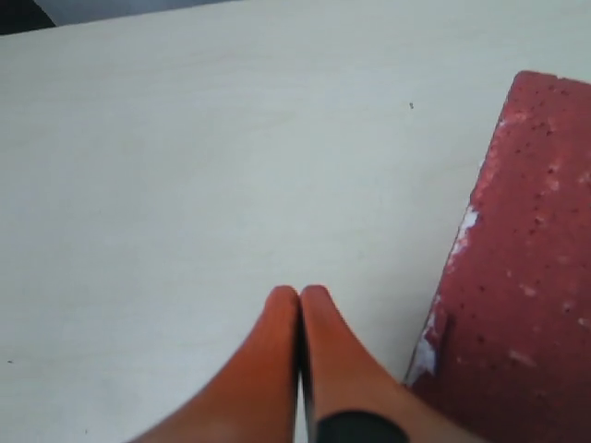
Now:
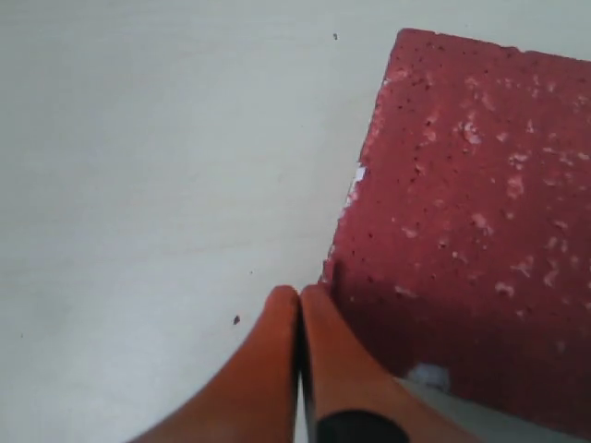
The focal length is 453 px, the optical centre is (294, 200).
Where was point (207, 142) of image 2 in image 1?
[280, 214]
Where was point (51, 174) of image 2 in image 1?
[117, 248]
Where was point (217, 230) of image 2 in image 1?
hidden
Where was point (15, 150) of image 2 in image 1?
[81, 222]
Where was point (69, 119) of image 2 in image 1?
[138, 190]
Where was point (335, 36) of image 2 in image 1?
[411, 105]
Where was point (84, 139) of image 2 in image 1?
[152, 211]
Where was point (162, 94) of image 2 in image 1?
[232, 164]
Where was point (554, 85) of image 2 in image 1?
out of view
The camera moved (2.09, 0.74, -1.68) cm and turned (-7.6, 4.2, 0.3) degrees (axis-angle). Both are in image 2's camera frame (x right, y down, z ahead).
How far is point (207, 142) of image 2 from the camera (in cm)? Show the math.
In image 1: (280, 214)
Lens distortion: small
Without the rotation = (280, 214) rotated by (7.6, -4.2, -0.3) degrees = (246, 154)
Shift in x = 246 − 207 = 39 px
Pixels from centre = 246 − 294 = -48 px
Depth = (focal length × move right − pixels from centre × move ahead) ÷ shift = (453 × 2.09 − (-48) × (-1.68)) ÷ 39 = (946.77 − 80.64) ÷ 39 = 866.13 ÷ 39 = 22.2 cm
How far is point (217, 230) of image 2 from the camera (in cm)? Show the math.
In image 1: hidden, so can't triangulate
Depth by eye ≈ 20.7 cm
